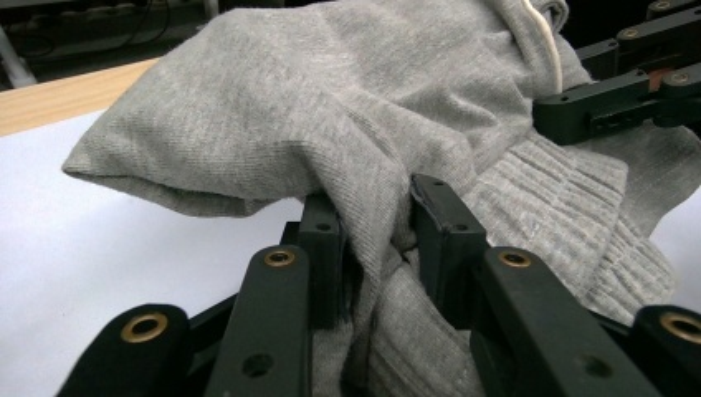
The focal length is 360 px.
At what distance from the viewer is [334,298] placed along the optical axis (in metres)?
0.082

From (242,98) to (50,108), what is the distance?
325 millimetres

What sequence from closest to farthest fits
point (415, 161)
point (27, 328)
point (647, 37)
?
1. point (415, 161)
2. point (647, 37)
3. point (27, 328)

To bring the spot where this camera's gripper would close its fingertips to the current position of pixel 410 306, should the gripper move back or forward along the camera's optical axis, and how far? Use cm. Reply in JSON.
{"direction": "back", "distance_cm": 2.4}

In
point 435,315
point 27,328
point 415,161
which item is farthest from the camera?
point 27,328

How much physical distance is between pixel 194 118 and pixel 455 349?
88mm

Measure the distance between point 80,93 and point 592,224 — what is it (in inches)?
16.16

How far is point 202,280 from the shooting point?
20.7 cm

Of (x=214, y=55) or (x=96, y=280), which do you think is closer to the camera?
(x=214, y=55)

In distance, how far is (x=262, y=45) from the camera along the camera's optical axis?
109 mm

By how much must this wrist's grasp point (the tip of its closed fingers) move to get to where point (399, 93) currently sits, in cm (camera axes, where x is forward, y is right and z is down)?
(2.4, 0.9, -4.8)

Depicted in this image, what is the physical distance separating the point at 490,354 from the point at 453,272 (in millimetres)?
18

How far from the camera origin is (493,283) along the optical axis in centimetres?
6.8

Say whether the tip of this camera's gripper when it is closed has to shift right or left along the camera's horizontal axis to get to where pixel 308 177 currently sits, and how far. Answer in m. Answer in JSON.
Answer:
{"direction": "left", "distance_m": 0.021}

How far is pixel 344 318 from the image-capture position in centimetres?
8.7

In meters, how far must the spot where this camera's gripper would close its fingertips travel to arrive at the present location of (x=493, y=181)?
0.045

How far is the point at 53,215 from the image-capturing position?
22.2cm

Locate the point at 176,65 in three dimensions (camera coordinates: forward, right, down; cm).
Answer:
(10.7, -5.2, -4.0)

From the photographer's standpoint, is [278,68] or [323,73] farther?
[323,73]

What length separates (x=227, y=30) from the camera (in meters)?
0.115

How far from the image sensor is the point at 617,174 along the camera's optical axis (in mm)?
129

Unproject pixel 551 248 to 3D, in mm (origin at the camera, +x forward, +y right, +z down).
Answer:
(98, 55, 14)

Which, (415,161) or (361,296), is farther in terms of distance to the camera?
(415,161)

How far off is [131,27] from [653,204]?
2.086 m

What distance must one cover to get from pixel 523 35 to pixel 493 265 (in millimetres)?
118

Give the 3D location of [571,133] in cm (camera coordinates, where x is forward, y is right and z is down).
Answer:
(14.9, 9.2, -2.8)

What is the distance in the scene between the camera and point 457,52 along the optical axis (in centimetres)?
15.0
